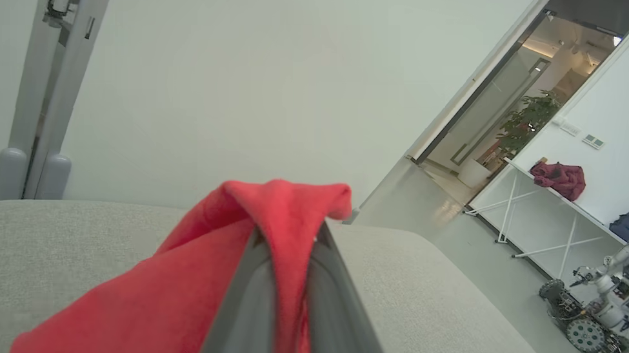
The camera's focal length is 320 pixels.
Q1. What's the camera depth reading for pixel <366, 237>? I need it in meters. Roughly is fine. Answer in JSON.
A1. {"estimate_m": 0.7}

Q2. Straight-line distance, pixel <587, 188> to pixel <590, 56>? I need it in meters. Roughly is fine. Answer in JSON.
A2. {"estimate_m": 1.6}

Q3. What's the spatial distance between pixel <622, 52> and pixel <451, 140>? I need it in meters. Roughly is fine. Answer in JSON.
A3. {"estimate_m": 1.9}

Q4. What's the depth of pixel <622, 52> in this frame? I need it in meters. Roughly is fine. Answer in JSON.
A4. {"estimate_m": 2.9}

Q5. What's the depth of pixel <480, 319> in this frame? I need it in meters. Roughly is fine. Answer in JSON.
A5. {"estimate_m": 0.7}

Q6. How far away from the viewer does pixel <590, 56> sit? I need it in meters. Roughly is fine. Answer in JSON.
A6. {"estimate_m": 3.5}

